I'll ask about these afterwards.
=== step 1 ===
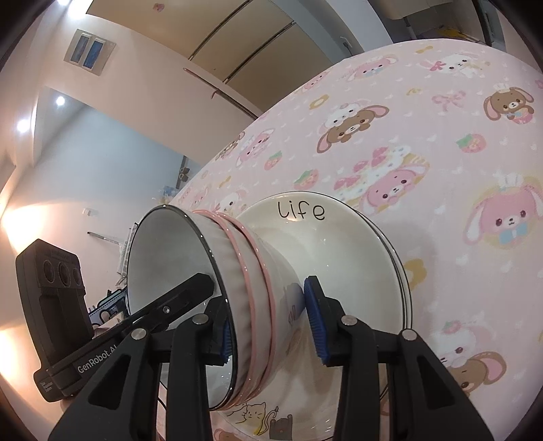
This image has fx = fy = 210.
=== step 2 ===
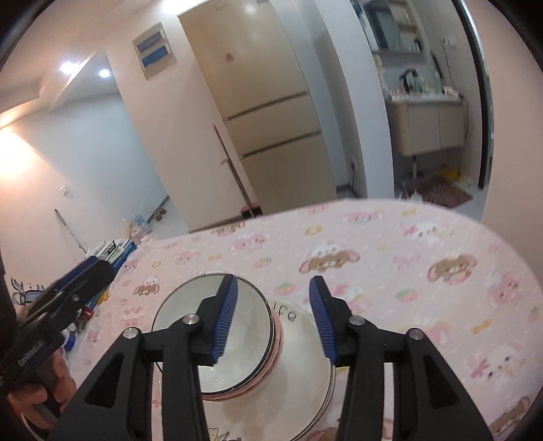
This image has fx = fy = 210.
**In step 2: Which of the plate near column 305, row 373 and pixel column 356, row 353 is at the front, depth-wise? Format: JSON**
{"answer": "pixel column 356, row 353"}

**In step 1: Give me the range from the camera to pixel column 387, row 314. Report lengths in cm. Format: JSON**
{"answer_cm": 9.5}

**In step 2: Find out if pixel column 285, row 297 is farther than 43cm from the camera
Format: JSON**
{"answer": false}

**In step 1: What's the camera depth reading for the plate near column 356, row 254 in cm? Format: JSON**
{"answer_cm": 12.5}

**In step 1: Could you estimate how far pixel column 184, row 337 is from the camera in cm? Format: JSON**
{"answer_cm": 6.6}

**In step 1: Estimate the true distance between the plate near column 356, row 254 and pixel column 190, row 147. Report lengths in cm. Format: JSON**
{"answer_cm": 198.2}

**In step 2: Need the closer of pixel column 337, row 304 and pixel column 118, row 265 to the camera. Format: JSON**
{"answer": "pixel column 337, row 304"}

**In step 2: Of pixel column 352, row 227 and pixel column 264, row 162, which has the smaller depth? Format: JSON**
{"answer": "pixel column 352, row 227"}

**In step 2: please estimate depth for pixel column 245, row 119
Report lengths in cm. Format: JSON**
{"answer_cm": 107.1}

